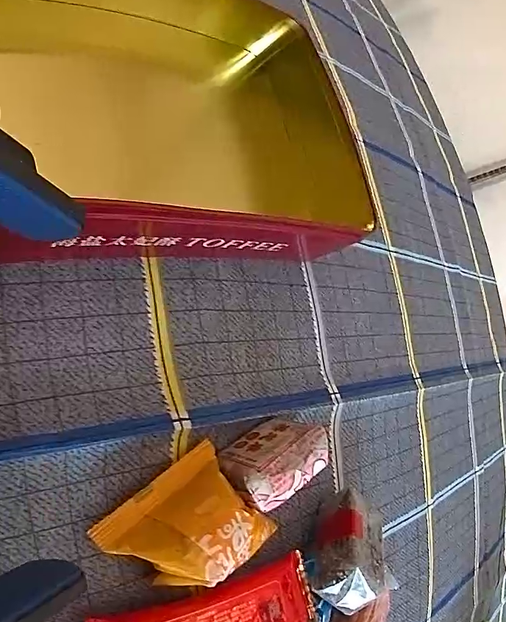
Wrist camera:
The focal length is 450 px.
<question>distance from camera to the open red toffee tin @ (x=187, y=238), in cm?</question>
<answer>19.4 cm</answer>
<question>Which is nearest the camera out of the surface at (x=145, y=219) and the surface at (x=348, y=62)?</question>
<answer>the surface at (x=145, y=219)</answer>
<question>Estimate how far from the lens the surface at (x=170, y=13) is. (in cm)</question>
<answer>25.0 cm</answer>
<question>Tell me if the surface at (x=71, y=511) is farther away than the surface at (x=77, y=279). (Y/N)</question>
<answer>N</answer>
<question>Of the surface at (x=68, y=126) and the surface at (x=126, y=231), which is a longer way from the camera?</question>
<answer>the surface at (x=68, y=126)</answer>
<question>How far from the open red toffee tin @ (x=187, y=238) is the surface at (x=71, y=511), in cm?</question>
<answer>12.4 cm</answer>
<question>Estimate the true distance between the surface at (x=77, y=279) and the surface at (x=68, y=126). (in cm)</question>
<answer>8.4 cm</answer>
